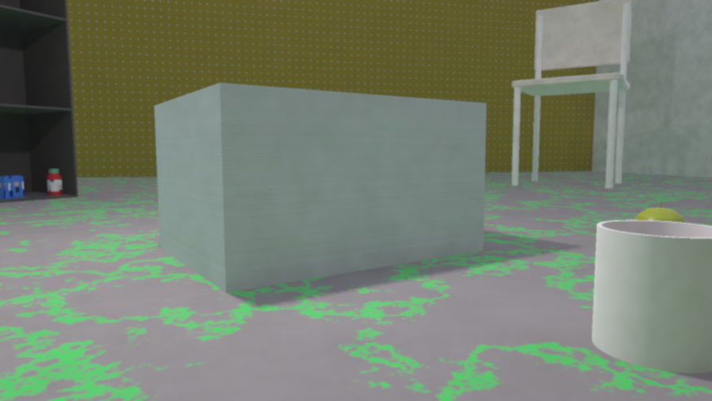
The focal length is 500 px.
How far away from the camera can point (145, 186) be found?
86.95 inches

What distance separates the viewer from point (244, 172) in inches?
20.99

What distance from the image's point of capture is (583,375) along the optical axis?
33.2 centimetres

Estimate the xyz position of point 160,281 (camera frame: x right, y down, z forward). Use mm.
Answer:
(-228, 94, 580)

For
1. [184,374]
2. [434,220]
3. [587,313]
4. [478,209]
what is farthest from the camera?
[478,209]

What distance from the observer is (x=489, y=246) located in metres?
0.79

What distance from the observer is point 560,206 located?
1.36 m

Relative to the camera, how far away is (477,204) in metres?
0.74

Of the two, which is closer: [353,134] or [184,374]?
[184,374]

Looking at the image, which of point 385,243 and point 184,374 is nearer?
point 184,374

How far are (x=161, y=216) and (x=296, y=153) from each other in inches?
12.17

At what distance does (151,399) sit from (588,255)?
618 mm

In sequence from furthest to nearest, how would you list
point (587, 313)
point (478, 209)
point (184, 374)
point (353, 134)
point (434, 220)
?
point (478, 209) > point (434, 220) > point (353, 134) > point (587, 313) > point (184, 374)

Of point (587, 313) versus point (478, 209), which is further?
point (478, 209)

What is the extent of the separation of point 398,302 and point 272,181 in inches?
7.50

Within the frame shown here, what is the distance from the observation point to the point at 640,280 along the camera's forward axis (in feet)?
1.13

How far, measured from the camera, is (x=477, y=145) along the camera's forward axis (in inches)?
28.75

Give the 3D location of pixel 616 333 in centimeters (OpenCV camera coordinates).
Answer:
(18.8, 9.6, 36.0)

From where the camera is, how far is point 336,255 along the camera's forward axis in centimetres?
60.7

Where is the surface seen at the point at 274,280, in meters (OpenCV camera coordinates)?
(-0.092, 0.090, 0.563)

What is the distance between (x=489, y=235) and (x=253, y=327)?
57.4 cm

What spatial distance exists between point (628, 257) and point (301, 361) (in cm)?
24.2

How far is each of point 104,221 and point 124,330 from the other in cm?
75.7
